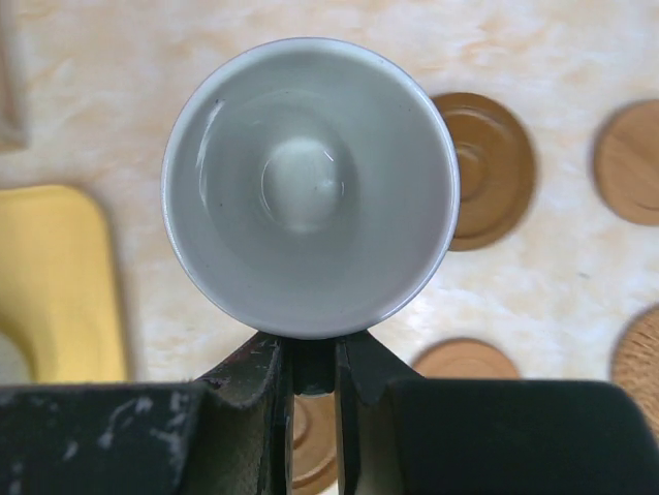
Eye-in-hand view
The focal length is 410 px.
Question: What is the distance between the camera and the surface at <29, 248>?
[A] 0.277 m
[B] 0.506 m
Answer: [A] 0.277 m

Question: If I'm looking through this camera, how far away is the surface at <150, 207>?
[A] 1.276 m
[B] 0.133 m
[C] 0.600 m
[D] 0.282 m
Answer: [D] 0.282 m

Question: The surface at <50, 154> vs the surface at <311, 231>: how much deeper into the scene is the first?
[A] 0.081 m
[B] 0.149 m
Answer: [B] 0.149 m

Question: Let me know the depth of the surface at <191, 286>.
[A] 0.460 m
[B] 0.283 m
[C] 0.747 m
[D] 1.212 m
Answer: [B] 0.283 m

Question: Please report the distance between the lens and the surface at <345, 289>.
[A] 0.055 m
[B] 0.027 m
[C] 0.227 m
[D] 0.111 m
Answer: [D] 0.111 m

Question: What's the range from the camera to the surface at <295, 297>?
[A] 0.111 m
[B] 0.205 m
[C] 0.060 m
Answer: [A] 0.111 m

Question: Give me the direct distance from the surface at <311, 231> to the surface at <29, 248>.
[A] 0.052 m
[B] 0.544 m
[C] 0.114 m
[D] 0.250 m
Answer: [D] 0.250 m

